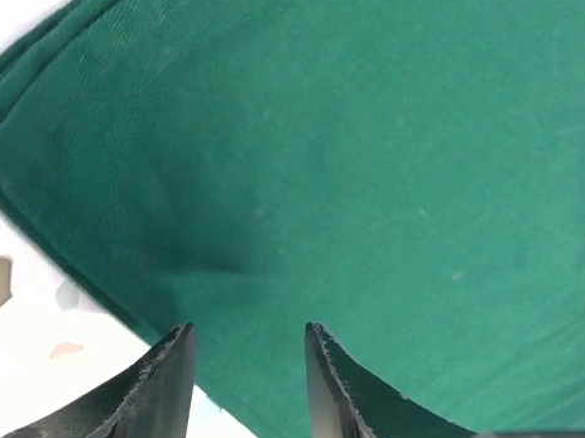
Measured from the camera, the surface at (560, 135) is 19.3 cm away.
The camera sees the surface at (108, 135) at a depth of 11.5 cm.
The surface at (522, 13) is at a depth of 15.1 cm.
